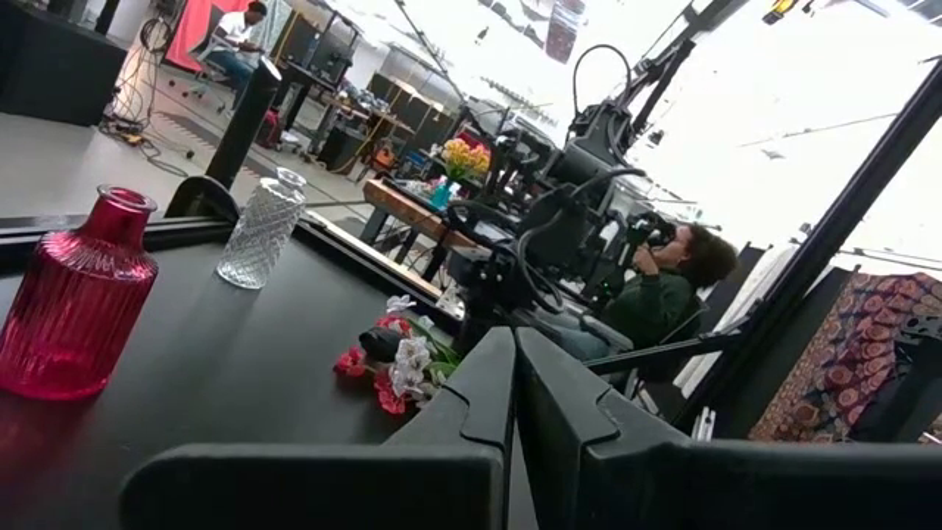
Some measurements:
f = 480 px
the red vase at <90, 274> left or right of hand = Left.
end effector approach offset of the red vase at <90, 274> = 6.1 in.
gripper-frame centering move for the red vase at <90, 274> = Left: 9.0 in / down: 1.5 in.
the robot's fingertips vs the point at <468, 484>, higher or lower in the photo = Higher.
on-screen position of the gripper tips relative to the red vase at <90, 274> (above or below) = Below.
